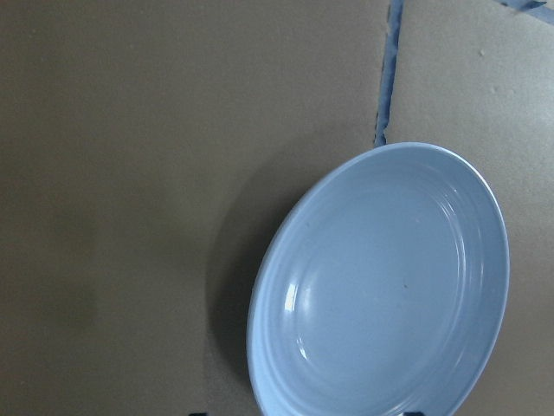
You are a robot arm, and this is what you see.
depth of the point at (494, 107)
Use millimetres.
293 millimetres
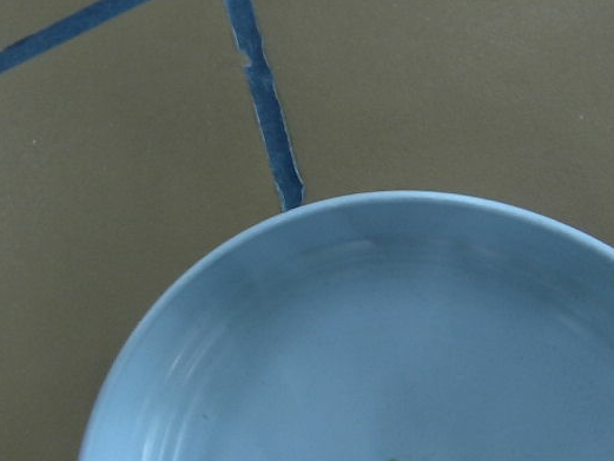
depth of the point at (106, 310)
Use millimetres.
208 millimetres
